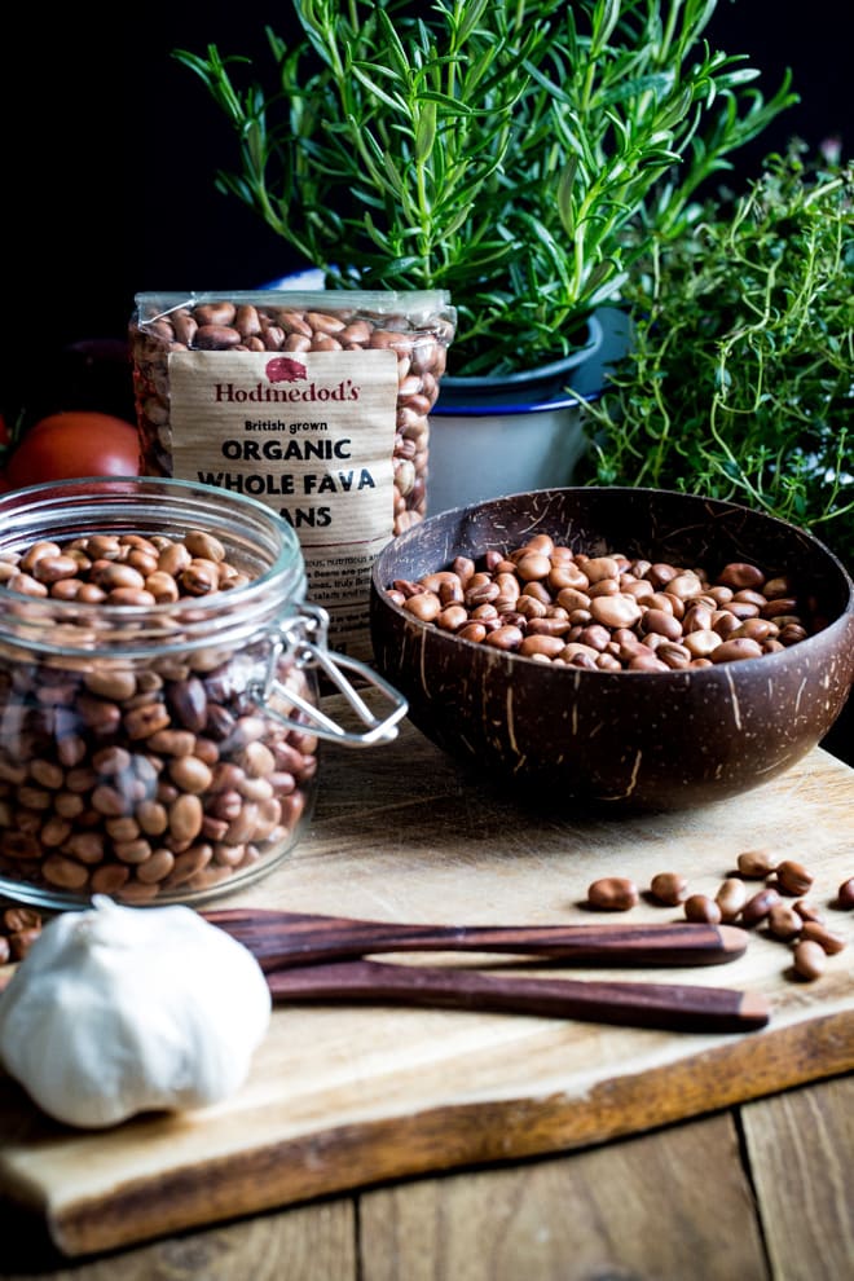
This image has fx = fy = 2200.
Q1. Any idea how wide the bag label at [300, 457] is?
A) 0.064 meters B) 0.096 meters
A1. A) 0.064 meters

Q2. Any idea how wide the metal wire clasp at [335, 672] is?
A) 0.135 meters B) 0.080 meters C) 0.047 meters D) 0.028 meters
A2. D) 0.028 meters

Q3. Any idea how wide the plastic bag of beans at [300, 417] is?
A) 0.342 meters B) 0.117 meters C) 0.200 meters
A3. B) 0.117 meters

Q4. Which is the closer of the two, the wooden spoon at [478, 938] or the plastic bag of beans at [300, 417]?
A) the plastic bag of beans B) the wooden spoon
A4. B) the wooden spoon

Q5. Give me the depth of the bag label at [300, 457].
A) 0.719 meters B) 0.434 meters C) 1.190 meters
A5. A) 0.719 meters

